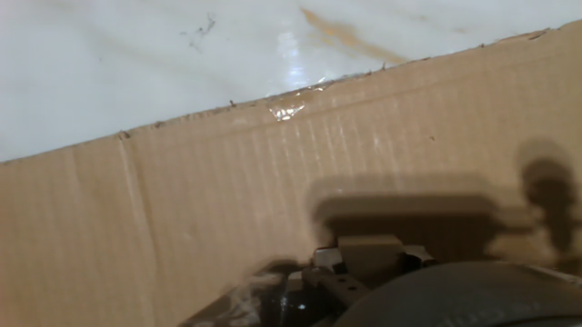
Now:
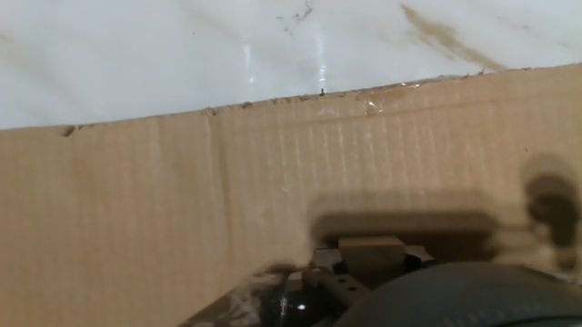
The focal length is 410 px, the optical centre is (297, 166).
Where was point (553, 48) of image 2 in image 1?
[450, 36]
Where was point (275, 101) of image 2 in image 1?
[187, 117]
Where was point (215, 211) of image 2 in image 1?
[141, 232]
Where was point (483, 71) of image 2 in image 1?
[384, 66]
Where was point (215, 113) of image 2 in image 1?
[128, 136]
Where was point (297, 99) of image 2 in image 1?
[209, 113]
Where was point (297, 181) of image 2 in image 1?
[219, 193]
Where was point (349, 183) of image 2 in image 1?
[269, 190]
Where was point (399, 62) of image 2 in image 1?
[305, 65]
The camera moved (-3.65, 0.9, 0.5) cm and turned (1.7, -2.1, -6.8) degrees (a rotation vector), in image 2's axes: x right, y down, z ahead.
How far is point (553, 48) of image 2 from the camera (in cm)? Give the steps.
In image 1: (450, 36)
Lens distortion: small
Corrected for the turn = (450, 36) rotated by (-1.7, 2.1, 6.8) degrees = (480, 67)
Parallax in x = 480 - 553 = -73 px
Pixels from centre = 480 - 297 = 183 px
Depth = (focal length * move right - pixels from centre * move ahead) / parallax = (410 * (-3.65) - 183 * 0.5) / (-73) = (-1496.5 - 91.5) / (-73) = -1588 / (-73) = 21.8 cm
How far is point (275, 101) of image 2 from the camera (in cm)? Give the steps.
In image 1: (187, 117)
Lens distortion: small
Corrected for the turn = (187, 117) rotated by (-1.7, 2.1, 6.8) degrees = (209, 118)
Parallax in x = 209 - 275 = -66 px
Pixels from centre = 209 - 297 = -88 px
Depth = (focal length * move right - pixels from centre * move ahead) / parallax = (410 * (-3.65) - (-88) * 0.5) / (-66) = (-1496.5 - (-44)) / (-66) = -1452.5 / (-66) = 22.0 cm
